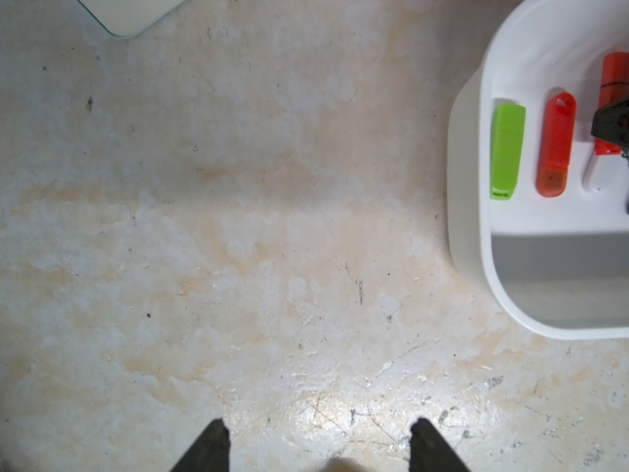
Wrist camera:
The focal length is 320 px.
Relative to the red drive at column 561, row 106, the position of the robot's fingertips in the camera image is lower.
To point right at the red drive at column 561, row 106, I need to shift 15.7 centimetres to the right and 7.4 centimetres up.
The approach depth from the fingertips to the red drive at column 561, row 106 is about 17.2 centimetres.
